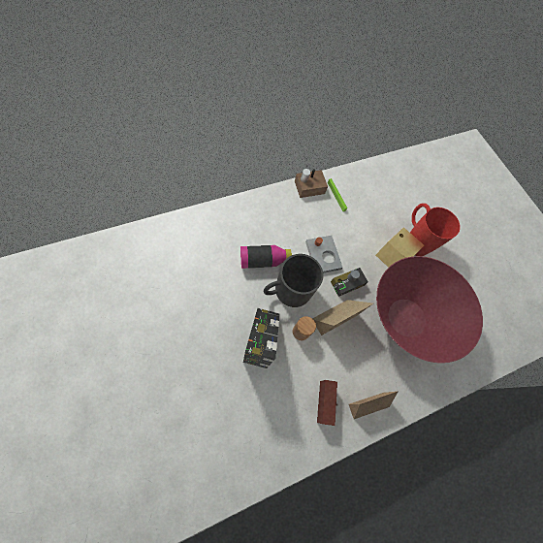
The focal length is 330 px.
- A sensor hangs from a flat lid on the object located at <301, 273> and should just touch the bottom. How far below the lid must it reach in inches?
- 4 inches
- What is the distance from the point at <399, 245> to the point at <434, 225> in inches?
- 6 inches
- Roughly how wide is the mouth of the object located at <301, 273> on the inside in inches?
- 3 inches
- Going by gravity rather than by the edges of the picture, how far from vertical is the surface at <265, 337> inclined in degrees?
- 38°
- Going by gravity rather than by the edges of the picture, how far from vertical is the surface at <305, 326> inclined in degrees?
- 90°
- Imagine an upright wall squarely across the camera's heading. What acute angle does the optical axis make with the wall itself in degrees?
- 23°
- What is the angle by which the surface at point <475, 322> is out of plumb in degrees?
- 27°
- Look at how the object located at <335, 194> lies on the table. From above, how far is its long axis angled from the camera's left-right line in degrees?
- 68°
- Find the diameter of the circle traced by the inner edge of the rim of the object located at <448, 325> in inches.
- 9 inches
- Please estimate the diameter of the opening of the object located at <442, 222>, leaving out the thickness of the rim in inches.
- 3 inches
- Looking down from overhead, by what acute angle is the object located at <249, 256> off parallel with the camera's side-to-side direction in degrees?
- 6°
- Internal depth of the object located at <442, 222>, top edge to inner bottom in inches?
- 4 inches
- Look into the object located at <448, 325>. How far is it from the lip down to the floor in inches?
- 4 inches
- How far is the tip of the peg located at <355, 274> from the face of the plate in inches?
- 1 inch
